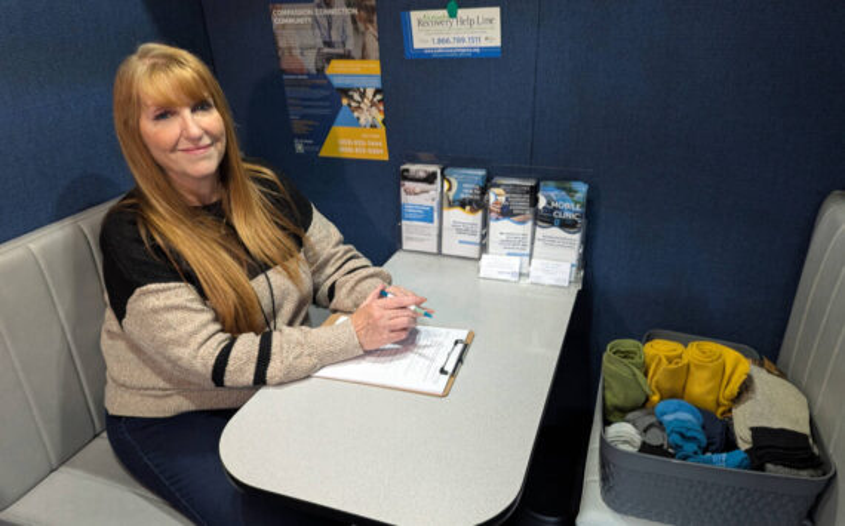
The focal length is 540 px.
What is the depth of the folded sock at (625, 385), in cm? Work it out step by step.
Edge pixels: (614, 339), (621, 419)
Physical size: about 17.7 cm
Size in pixels = sqrt((621 - 614)^2 + (419 - 339)^2) = 80 px
Distance from the camera = focal length * physical size / size in pixels = 540 * 17.7 / 80 = 119.5 cm
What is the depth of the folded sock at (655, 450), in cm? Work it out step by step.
Edge pixels: (638, 449), (674, 455)
Physical size: about 7.2 cm
Size in pixels = sqrt((674 - 638)^2 + (455 - 449)^2) = 36 px
Distance from the camera = focal length * physical size / size in pixels = 540 * 7.2 / 36 = 108.0 cm
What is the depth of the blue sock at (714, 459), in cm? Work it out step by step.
Edge pixels: (686, 459), (751, 463)
Physical size: about 12.4 cm
Size in pixels = sqrt((751 - 686)^2 + (463 - 459)^2) = 65 px
Distance from the camera = focal length * physical size / size in pixels = 540 * 12.4 / 65 = 103.0 cm
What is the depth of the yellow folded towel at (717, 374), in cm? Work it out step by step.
Edge pixels: (718, 343), (719, 416)
Physical size: about 16.4 cm
Size in pixels = sqrt((719 - 718)^2 + (416 - 343)^2) = 73 px
Distance from the camera = focal length * physical size / size in pixels = 540 * 16.4 / 73 = 121.3 cm
